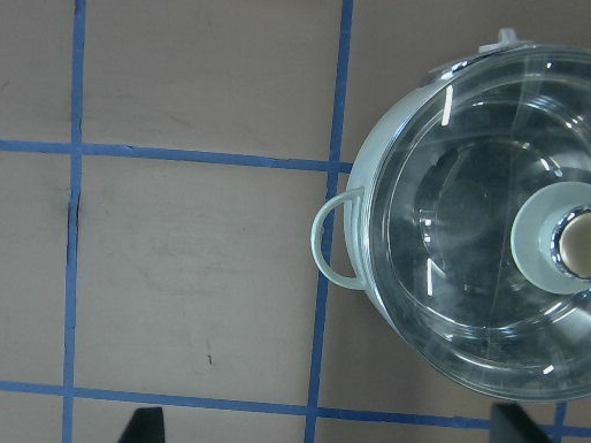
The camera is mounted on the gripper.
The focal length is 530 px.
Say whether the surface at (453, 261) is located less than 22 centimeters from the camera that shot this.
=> No.
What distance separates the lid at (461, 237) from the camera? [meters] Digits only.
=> 0.457
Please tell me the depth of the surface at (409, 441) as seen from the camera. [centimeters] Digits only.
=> 52.2
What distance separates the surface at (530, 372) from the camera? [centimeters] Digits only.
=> 39.2
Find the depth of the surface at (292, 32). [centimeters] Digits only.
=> 48.1
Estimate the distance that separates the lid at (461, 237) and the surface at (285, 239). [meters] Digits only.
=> 0.157
